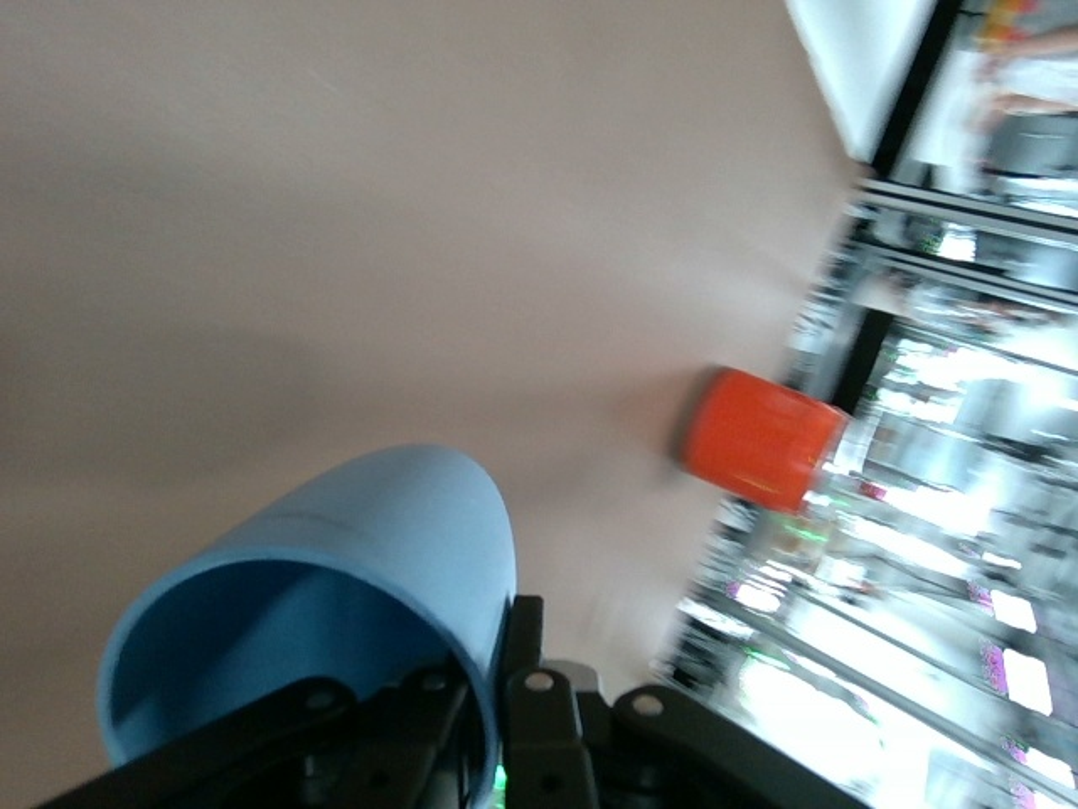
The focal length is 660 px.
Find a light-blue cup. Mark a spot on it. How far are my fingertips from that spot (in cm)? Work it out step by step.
Where the fingertips would meet: at (503, 658), depth ≈ 16.4 cm
Light-blue cup: at (376, 572), depth ≈ 11.2 cm
Forward = object depth − fingertip depth = 11.2 − 16.4 = -5.2 cm
Right of the fingertips ≈ -1.9 cm
Down from the fingertips ≈ -3.5 cm
Distance = √(forward² + right² + down²) = √((-5.2)² + (-1.9)² + (-3.5)²) = 6.5 cm
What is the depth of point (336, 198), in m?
0.349
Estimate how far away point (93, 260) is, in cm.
26.8
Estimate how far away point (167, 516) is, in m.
0.338
